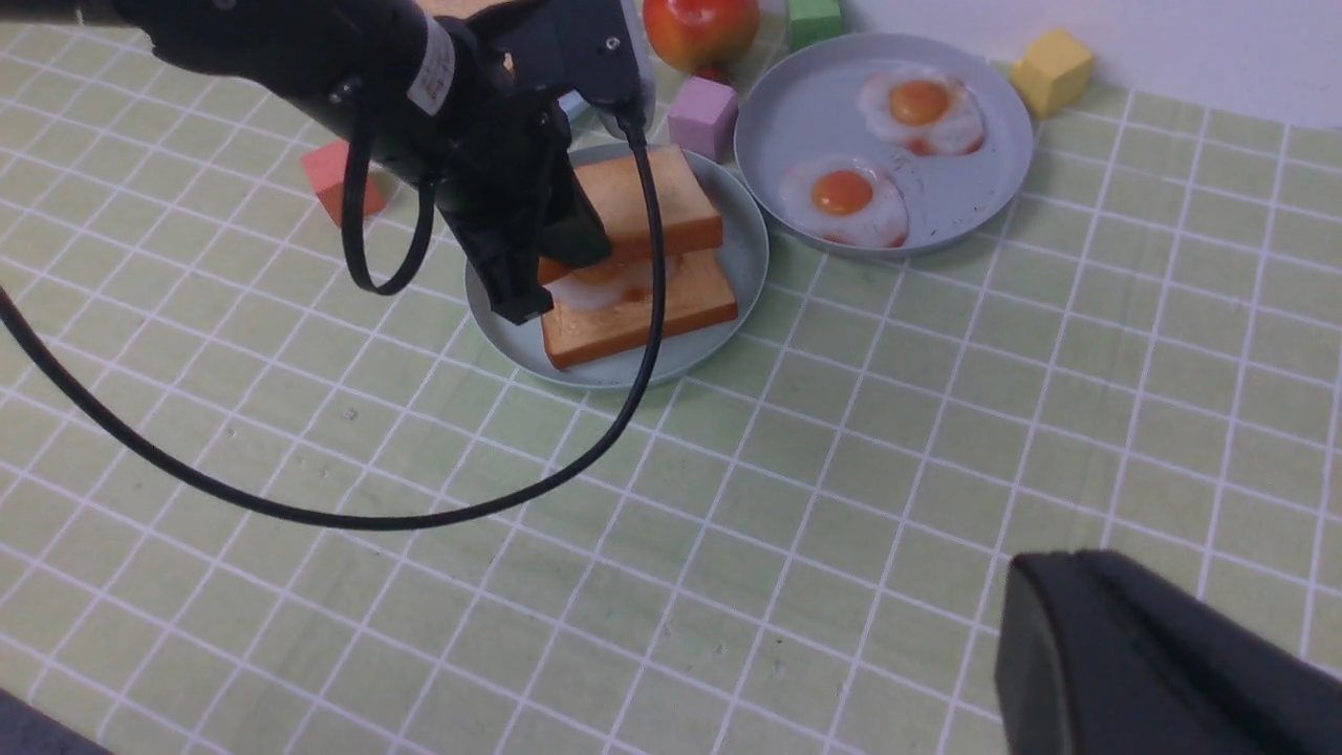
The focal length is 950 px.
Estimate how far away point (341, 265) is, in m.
0.63
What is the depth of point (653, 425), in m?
0.55
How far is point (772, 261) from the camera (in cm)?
59.4
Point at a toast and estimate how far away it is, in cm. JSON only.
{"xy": [589, 337], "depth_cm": 55.4}
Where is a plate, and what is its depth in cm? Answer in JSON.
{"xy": [799, 122], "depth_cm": 64.2}
